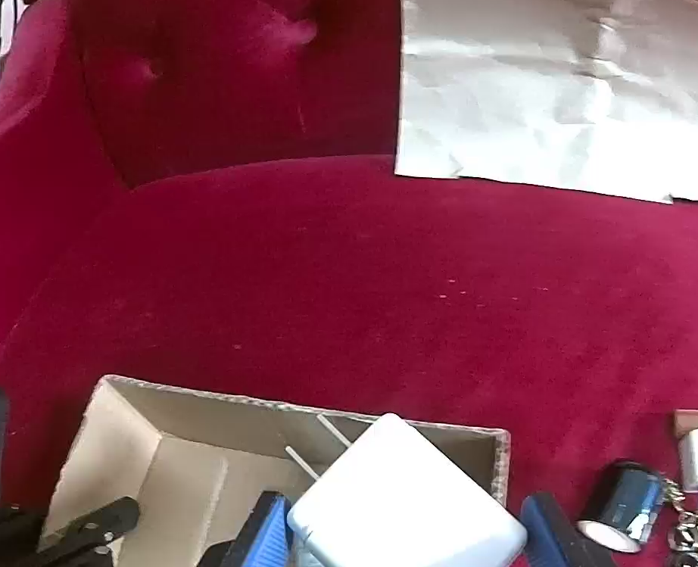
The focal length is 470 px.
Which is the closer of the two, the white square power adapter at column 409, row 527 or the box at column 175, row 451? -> white square power adapter
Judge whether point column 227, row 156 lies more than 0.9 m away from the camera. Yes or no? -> no
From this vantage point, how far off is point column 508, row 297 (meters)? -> 0.301
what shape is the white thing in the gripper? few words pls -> Square with rounded corners
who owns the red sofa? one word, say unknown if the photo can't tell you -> Unknown
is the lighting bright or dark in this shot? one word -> Bright
